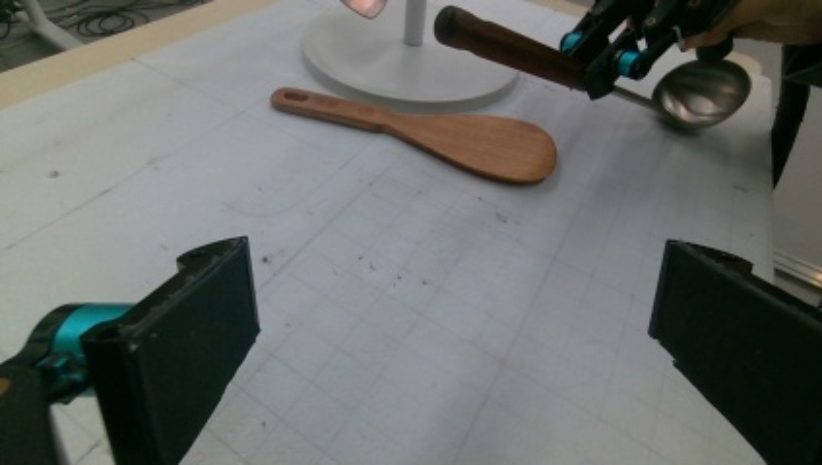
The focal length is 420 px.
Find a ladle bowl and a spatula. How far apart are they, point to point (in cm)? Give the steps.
Ladle bowl: at (700, 93), depth ≈ 35.2 cm
Spatula: at (456, 140), depth ≈ 30.9 cm
Offset across the image ≈ 21.8 cm
Depth offset = 35.2 - 30.9 = 4.3 cm
Total distance = sqrt(offset across the image^2 + depth offset^2) = sqrt(21.8^2 + 4.3^2) = 22.2 cm
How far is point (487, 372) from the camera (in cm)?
19.9
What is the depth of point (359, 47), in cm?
38.3
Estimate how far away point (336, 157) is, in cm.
29.6
